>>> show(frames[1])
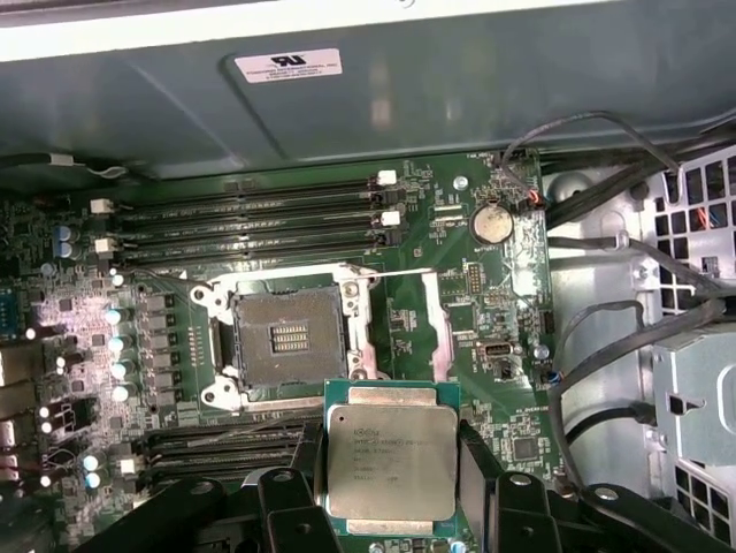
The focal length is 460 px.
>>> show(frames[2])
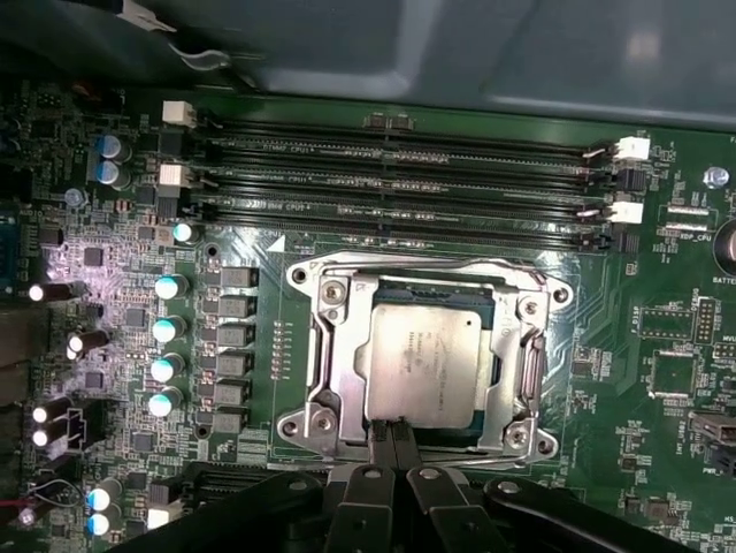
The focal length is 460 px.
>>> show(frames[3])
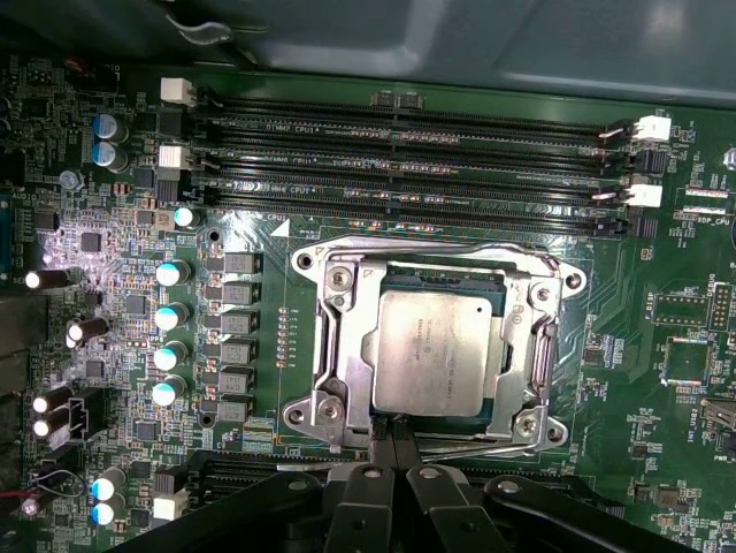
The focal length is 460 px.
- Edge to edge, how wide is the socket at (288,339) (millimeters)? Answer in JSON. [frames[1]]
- {"value_mm": 59}
